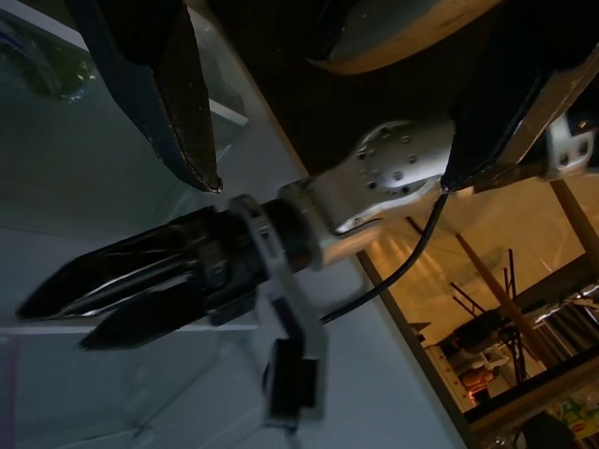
(1) Which sits further from the lens, pixel <189, 25> or pixel <137, 427>?
Solution: Pixel <137, 427>.
(2) What is the range offset of pixel <230, 352> behind pixel <105, 47> in centimeters?
Solution: Around 34 centimetres.
(3) Who's farther from the camera here, pixel <356, 197> or pixel <258, 120>?
Solution: Pixel <258, 120>.
(4) How far does pixel <160, 230> lie from the point of view of this shot in centimeters?
Solution: Around 21 centimetres.
(5) What's the as-the-crow-flies distance from pixel <160, 230> to pixel <356, 197> in centimeters?
Solution: Around 12 centimetres.
